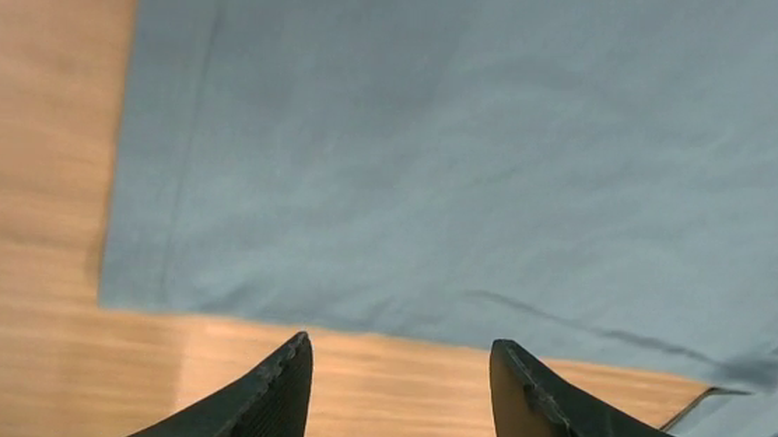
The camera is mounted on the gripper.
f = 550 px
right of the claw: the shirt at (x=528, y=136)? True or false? true
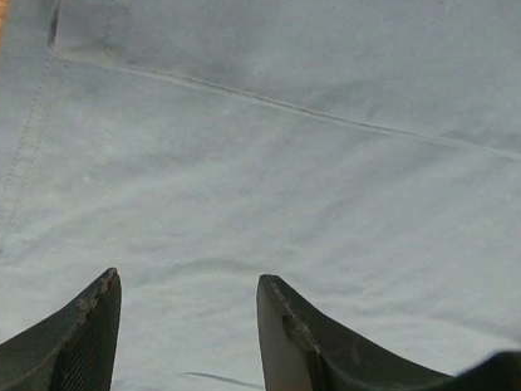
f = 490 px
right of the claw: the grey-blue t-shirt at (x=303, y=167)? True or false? true
